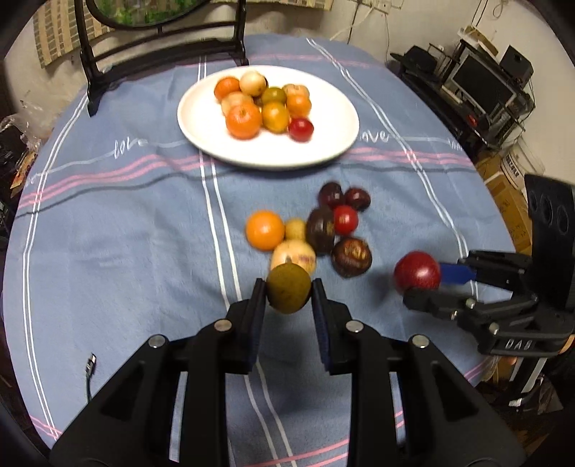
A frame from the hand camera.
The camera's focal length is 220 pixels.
What is the depth value of the spot at pixel (353,93), in cm?
36.3
Which lies at the greater depth: the spot at pixel (247,383) or the spot at pixel (345,255)?
spot at pixel (345,255)
depth from camera for the spot at pixel (104,262)
I need it in cm.
17.1
Estimate depth: the spot at pixel (322,318). I need it in cm.
8.5
From where this photo was taken, how far away is the spot at pixel (260,203), in cm?
23.3
